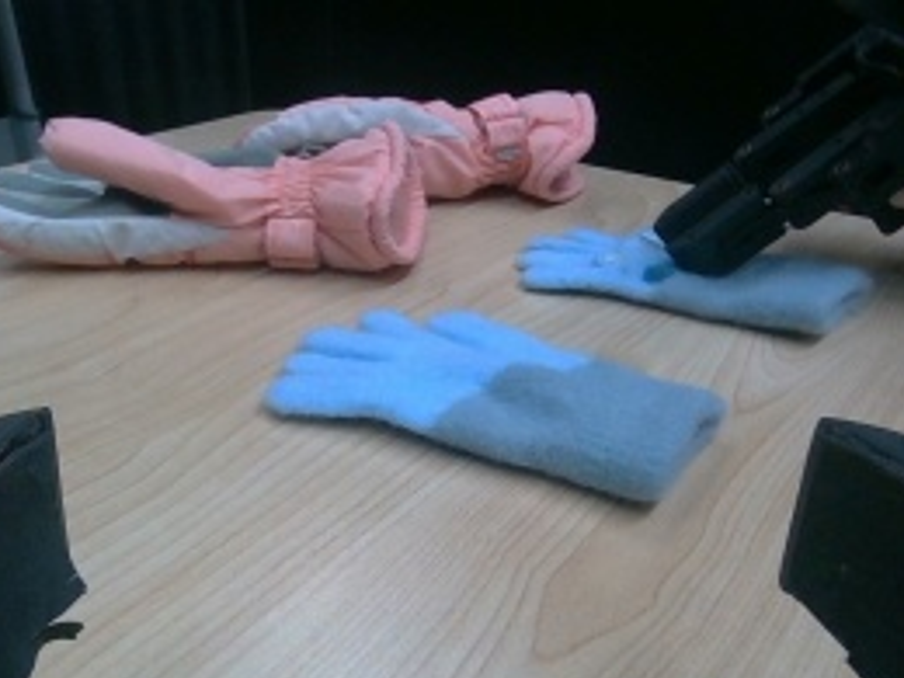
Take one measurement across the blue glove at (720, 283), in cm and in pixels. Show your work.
Physical span ~ 13.9 cm
Opposite edges: (524, 254), (860, 305)
Span in the image = sqrt((860 - 524)**2 + (305 - 254)**2) = 340 px
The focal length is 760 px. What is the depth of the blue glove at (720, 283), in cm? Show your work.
Distance = focal length * physical span / span in the image = 760 * 13.9 / 340 = 31.1 cm
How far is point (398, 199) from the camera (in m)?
0.34
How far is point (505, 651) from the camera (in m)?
0.16
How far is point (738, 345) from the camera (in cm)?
28.2
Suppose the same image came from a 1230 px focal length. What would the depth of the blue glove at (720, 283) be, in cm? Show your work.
Distance = focal length * physical span / span in the image = 1230 * 13.9 / 340 = 50.3 cm
